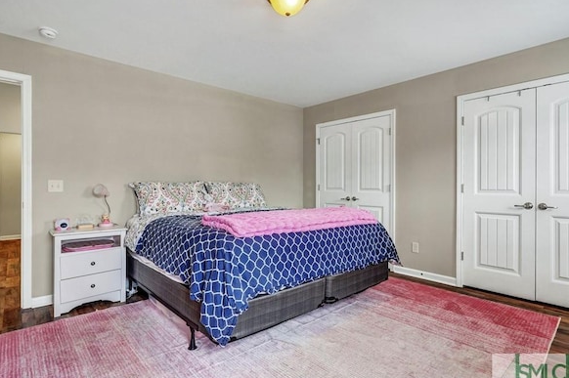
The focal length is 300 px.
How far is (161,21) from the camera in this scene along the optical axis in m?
2.41

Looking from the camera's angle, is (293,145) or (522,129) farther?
(293,145)

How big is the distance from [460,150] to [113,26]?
363 cm

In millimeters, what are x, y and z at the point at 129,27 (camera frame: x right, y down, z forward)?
(-1308, -1360, 2498)

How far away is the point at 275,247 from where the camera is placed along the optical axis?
6.67ft

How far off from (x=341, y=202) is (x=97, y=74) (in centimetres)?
350

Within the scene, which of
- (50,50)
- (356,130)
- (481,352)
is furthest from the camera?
(356,130)

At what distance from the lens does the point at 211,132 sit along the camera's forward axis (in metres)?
4.02

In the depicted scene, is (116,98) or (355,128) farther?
(355,128)

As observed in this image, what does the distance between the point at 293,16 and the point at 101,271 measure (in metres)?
2.77

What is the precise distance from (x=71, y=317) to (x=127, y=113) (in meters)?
2.07

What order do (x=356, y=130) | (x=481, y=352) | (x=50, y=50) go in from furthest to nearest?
(x=356, y=130)
(x=50, y=50)
(x=481, y=352)

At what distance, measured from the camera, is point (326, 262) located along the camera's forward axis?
7.76ft

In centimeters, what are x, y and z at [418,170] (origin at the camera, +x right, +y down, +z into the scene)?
(166, -23, 374)

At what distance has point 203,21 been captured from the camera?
2418 mm

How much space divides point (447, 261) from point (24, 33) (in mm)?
4793

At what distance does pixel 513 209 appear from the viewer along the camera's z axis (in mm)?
3045

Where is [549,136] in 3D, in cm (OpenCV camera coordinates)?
(246, -49, 283)

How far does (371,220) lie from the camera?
294 cm

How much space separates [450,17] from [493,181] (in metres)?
1.74

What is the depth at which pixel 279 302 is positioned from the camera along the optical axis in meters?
2.05

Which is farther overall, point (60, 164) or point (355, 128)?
point (355, 128)

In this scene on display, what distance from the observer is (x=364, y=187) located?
4329 millimetres
